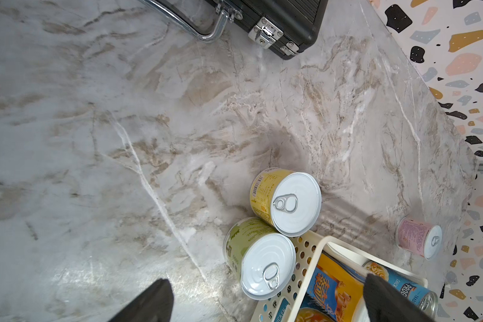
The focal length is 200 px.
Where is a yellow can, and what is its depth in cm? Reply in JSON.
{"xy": [284, 191], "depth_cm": 23.4}
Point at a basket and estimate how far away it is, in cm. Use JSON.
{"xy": [310, 243], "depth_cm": 25.9}
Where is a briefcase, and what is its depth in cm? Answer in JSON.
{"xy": [278, 16], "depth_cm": 20.5}
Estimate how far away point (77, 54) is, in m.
0.179
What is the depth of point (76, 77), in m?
0.180
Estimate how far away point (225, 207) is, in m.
0.263
